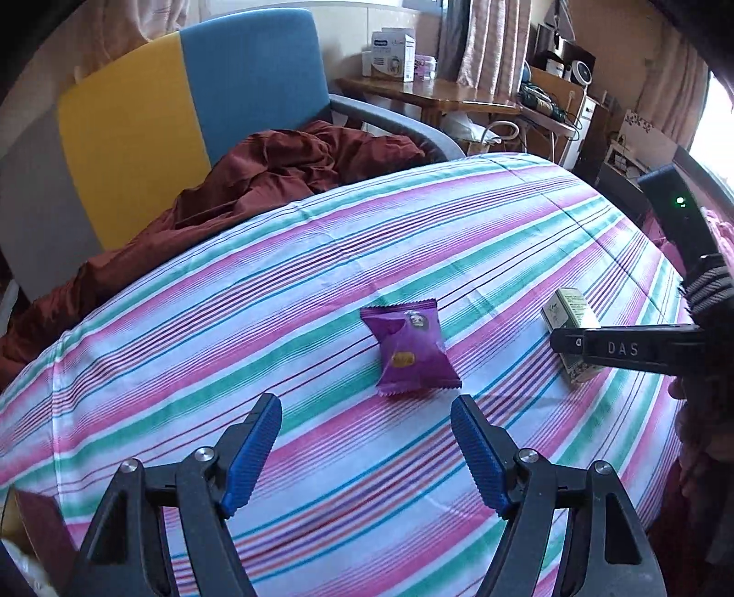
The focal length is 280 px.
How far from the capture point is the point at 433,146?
1.489 ft

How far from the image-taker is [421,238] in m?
0.26

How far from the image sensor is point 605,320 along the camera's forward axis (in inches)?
8.29

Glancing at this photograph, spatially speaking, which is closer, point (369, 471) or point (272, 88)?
point (369, 471)

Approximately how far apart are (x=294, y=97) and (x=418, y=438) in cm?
81.8

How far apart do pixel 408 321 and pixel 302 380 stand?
0.08 m

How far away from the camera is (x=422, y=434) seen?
16.2 cm

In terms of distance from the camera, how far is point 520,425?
0.16 m

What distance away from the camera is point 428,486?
0.469 ft

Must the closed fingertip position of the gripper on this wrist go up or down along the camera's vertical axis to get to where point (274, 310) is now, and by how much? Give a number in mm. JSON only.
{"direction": "up", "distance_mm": 43}

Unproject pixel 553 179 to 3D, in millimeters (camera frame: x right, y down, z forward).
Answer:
(341, -256, 377)

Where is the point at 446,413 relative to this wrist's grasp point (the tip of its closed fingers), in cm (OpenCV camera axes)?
(5.2, 2.4, 3.8)

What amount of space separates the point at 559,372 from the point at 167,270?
1.221 ft

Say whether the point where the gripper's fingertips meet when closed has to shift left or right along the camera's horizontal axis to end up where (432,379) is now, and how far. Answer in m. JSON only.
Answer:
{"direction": "right", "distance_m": 0.042}

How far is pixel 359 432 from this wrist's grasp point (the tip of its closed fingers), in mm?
45

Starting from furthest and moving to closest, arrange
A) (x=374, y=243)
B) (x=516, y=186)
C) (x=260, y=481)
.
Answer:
(x=516, y=186) > (x=374, y=243) > (x=260, y=481)

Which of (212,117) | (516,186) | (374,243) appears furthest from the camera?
(212,117)

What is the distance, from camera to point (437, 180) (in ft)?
1.07

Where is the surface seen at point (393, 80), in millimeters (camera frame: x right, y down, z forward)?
(104, -882, 747)

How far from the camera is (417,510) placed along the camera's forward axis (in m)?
0.13

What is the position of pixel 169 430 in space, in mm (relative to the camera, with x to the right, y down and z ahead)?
(-137, 76, 151)

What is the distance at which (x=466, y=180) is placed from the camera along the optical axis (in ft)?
1.09

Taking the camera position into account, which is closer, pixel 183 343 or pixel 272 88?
pixel 183 343

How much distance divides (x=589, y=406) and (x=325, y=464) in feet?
0.66

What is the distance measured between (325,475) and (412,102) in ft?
2.81

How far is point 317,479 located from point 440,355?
105mm

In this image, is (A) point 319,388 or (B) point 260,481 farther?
(A) point 319,388
